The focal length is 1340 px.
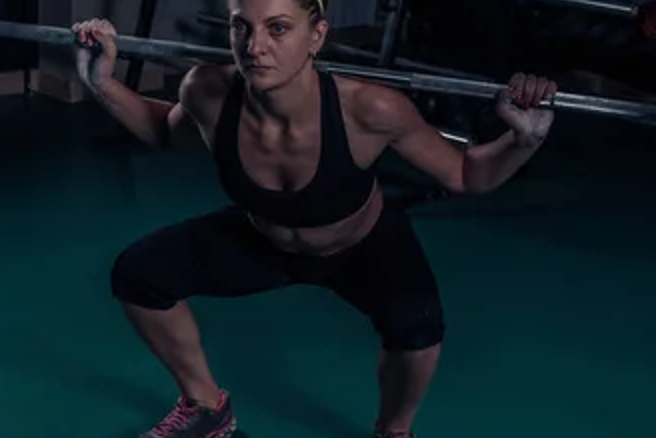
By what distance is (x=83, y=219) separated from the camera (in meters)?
3.34

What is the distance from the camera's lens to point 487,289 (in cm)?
303

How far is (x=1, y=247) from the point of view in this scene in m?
3.12

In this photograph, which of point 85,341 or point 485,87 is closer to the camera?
point 485,87

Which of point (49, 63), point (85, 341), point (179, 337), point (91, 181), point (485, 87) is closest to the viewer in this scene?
point (485, 87)

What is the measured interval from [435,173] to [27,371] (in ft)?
3.12

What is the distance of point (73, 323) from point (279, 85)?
1.04 meters

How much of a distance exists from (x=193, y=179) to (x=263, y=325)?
3.51ft

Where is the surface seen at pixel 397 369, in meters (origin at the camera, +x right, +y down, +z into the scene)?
(0.11, 0.23, 2.08)

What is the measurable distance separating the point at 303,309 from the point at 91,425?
68 cm

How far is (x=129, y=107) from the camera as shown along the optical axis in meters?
2.06

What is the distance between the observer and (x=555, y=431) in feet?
7.72

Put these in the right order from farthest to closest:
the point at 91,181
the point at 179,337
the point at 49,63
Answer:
the point at 49,63, the point at 91,181, the point at 179,337

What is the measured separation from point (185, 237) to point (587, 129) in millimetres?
2785

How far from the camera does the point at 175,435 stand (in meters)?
2.18

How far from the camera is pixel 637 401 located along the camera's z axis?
97.9 inches

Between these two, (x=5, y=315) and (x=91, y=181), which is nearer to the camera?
(x=5, y=315)

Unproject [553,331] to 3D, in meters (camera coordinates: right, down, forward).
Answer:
(0.47, 0.23, 2.80)

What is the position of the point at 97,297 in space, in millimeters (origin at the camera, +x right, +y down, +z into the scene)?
(-492, 166, 2853)

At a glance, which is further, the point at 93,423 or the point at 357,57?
the point at 357,57

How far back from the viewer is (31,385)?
7.97ft

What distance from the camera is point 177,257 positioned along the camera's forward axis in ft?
6.81

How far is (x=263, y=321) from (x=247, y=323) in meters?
0.03
